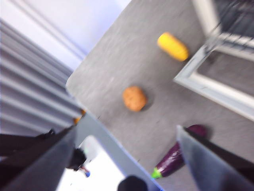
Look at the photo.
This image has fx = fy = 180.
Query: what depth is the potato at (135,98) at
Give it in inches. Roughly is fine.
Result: It's 20 in away.
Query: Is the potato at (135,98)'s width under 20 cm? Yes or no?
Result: Yes.
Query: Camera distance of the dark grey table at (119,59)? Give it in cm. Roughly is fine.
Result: The depth is 71 cm.
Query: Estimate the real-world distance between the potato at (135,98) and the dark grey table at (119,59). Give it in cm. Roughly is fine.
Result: roughly 25 cm
